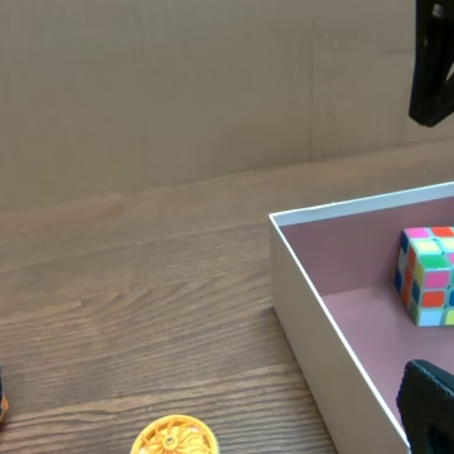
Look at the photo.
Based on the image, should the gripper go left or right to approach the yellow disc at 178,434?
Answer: left
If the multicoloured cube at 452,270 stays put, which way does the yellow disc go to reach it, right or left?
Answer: right
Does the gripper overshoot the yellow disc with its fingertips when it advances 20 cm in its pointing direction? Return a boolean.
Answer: True
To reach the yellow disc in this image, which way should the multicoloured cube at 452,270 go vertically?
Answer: down
